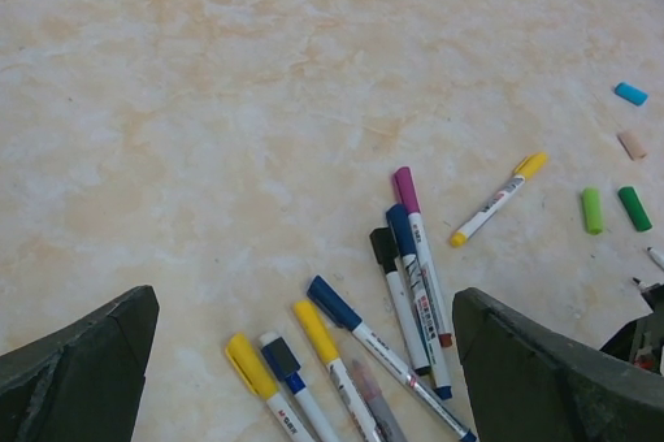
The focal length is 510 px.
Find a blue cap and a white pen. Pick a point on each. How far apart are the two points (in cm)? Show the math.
Blue cap: pixel (326, 299), depth: about 32.7 cm
White pen: pixel (277, 352), depth: about 30.1 cm
Gap across the image: about 4.2 cm
Depth gap = 32.7 - 30.1 = 2.6 cm
Distance = sqrt(gap across the image^2 + depth gap^2) = sqrt(4.2^2 + 2.6^2) = 4.9 cm
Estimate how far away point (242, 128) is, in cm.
38.7
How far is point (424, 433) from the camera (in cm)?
31.2
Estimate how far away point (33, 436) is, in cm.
8.3
